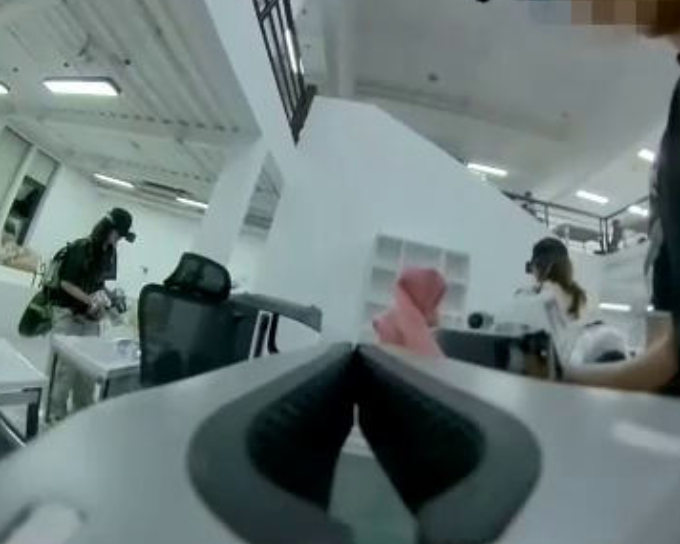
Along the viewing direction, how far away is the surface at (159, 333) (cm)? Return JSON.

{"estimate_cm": 118.8}

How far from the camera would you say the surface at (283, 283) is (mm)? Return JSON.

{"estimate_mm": 2919}

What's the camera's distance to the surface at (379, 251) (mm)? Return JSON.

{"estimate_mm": 2888}

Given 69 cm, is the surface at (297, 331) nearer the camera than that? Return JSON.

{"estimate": false}

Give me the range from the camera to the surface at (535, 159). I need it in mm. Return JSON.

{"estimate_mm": 5489}

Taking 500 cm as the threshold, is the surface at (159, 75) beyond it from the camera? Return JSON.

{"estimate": false}

